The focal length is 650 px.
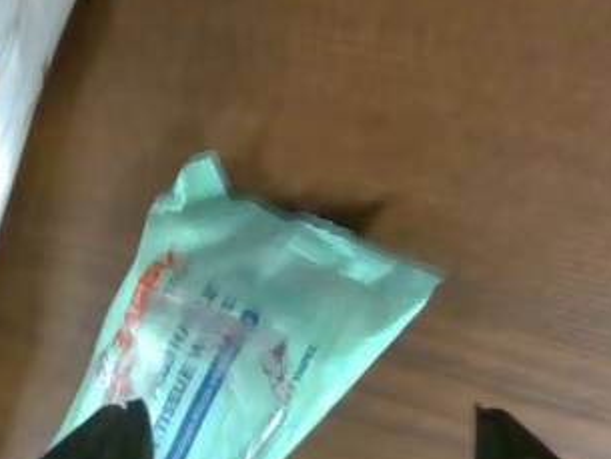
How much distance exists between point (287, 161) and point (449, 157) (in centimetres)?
4.7

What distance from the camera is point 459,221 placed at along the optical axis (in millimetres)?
185

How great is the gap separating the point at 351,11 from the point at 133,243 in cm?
9.7

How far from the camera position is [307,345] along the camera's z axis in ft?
0.50

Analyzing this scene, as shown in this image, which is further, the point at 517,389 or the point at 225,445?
the point at 517,389

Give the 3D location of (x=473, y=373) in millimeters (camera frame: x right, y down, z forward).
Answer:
(48, 41, 189)

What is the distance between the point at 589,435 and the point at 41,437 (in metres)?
0.17

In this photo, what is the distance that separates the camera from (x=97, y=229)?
8.05 inches

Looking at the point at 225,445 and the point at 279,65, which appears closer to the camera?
the point at 225,445

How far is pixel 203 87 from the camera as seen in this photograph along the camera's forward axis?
19.4cm

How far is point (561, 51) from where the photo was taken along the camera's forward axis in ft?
0.57

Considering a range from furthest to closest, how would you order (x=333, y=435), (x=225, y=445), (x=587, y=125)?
(x=333, y=435) > (x=587, y=125) > (x=225, y=445)

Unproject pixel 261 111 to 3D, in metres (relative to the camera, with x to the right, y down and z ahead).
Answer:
(-0.013, -0.035, 0.191)

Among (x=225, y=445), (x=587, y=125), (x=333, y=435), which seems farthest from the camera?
(x=333, y=435)

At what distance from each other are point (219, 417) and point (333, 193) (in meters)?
0.07

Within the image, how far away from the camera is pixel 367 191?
188 mm

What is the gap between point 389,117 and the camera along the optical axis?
0.18m

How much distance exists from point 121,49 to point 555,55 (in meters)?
0.13

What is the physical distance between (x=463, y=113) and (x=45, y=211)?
0.13m

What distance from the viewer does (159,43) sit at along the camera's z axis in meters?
0.19

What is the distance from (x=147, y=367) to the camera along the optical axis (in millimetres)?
164

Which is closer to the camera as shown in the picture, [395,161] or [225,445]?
[225,445]

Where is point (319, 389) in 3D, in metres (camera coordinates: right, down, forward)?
(0.003, 0.037, 0.151)
